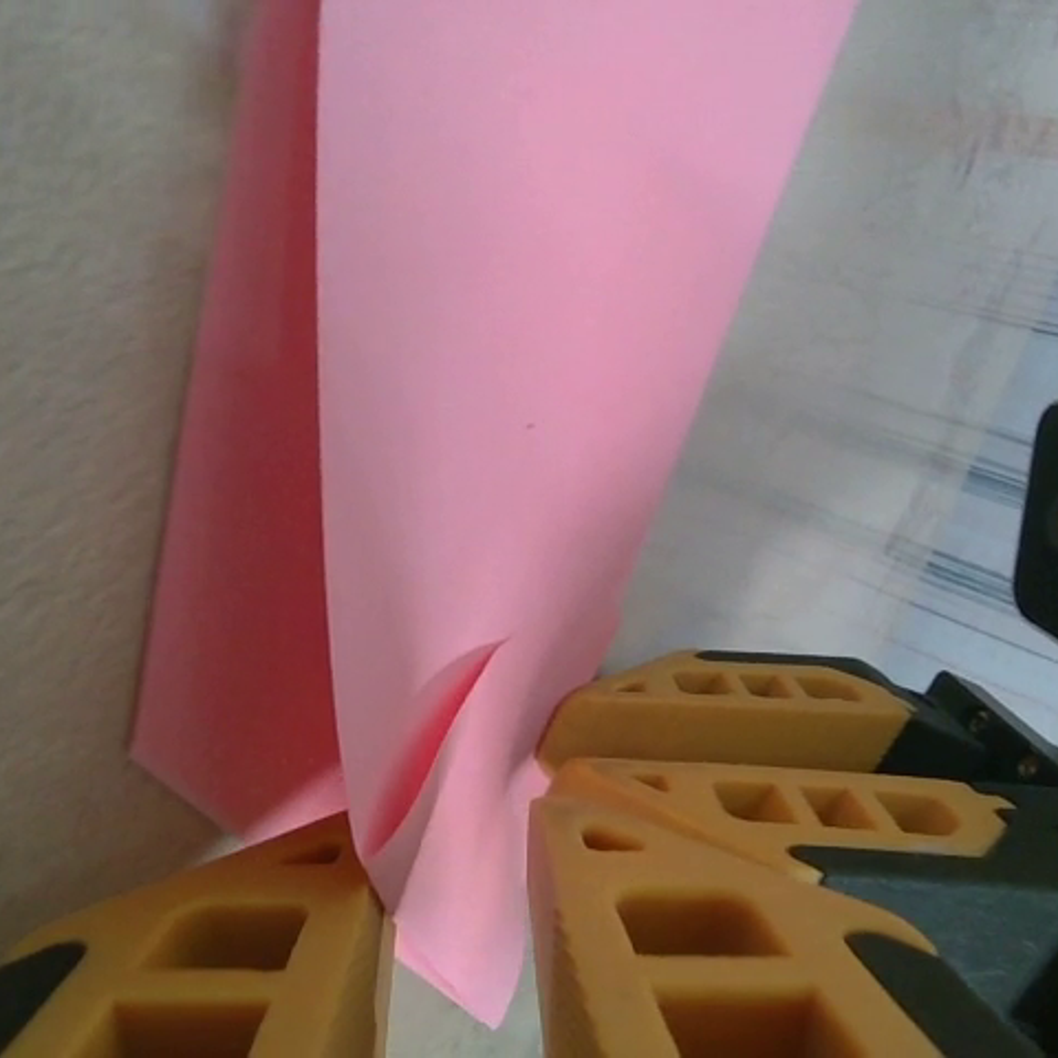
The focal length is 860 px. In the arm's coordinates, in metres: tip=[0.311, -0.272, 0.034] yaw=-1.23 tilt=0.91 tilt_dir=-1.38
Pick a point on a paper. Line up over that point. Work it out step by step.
Paper: pixel (501, 397)
Where the gripper would land: (370, 780)
Offset right in the picture ≈ 0.027 m
Offset up in the picture ≈ 0.038 m
Picture right, in the arm's axes = (cos(yaw), sin(yaw)) = (cos(-1.23), sin(-1.23)) = (0.334, -0.942)
Picture up, in the arm's axes = (-sin(yaw), cos(yaw)) = (0.942, 0.334)
Move = offset right · picture right + offset up · picture up = 0.027 · (0.334, -0.942) + 0.038 · (0.942, 0.334) = (0.045, -0.013) m
Target = tip + move = (0.311, -0.272) + (0.045, -0.013) = (0.356, -0.285) m
Length of the move = √(0.045² + (-0.013)²) = 0.047 m
Lined up before the move (within 0.02 m)? 0.047 ≥ 0.02, so no
